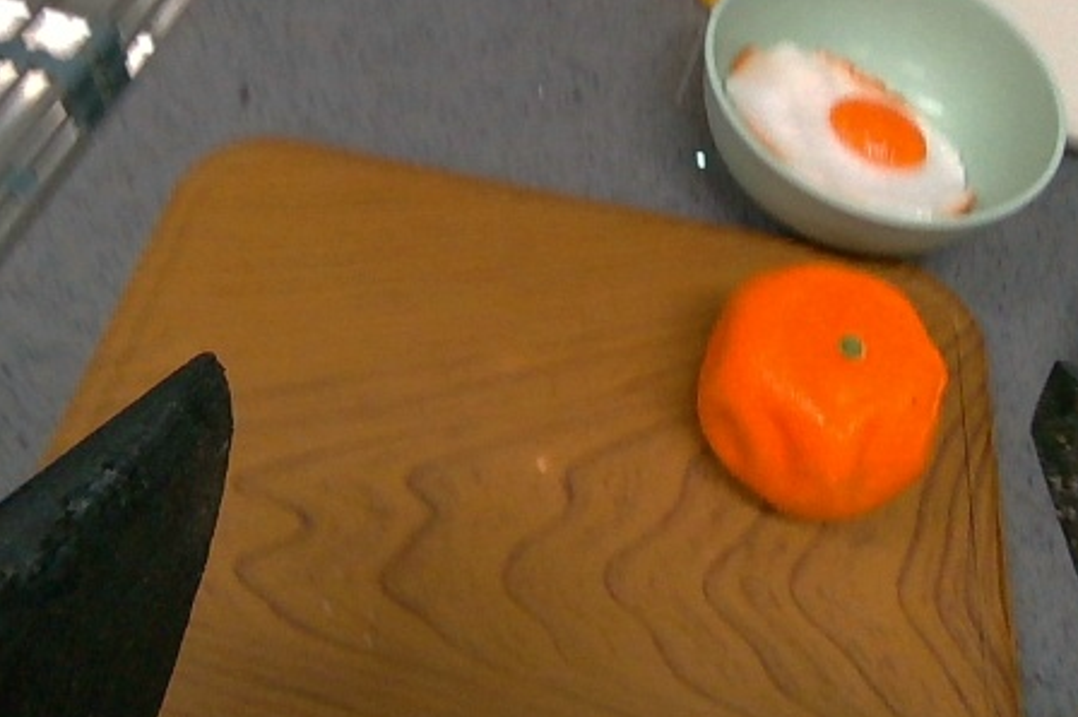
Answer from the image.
### Determine whether the orange is narrower than 0.1 metres. Return a boolean.
True

### dist the orange located at x=821, y=378 to the wooden board located at x=492, y=564? Tell me briefly.
My estimate is 0.110 metres.

### The wooden board is how far from the camera? Tell me briefly.
Close to 0.284 metres.

